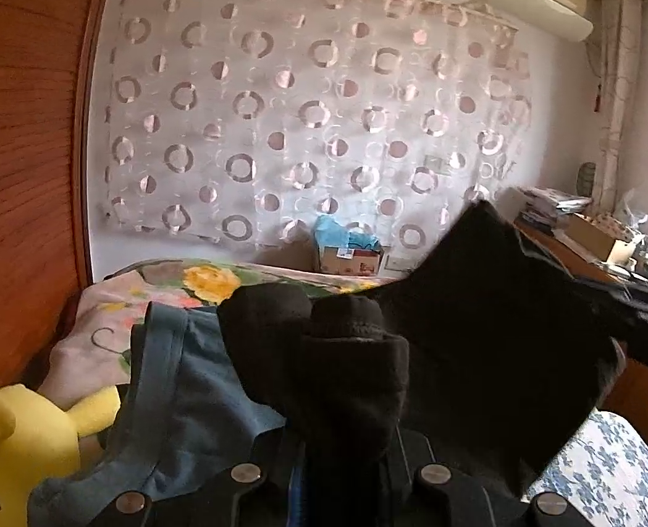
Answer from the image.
**Compare the depth of pixel (160, 309) and the circle-patterned curtain near (314, 104). Which is farther?**
the circle-patterned curtain near (314, 104)

**For this image, determine the depth of pixel (553, 157). [cm] Roughly is fine.**
about 193 cm

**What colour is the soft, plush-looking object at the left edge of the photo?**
Yellow

**What's the z-distance of the blue-flowered bed sheet near (623, 469) from the camera? [cm] Roughly is fine.**
about 32 cm

**Work out how far the circle-patterned curtain near (314, 104) is from the blue-flowered bed sheet near (623, 469). [cm] Roughly is fine.**
about 183 cm

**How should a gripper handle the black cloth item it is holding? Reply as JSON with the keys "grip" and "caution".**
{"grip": "pinch the fabric firmly between the fingers", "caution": "move slowly so the loose cloth does not slip or snag"}

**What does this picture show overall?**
A gripper holds up dark fabric in a bedroom, with clothes and floral bedding, a yellow plush-looking item and a curtain patterned with circles behind.

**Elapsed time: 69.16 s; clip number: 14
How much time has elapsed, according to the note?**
The elapsed time is 69.16 s.

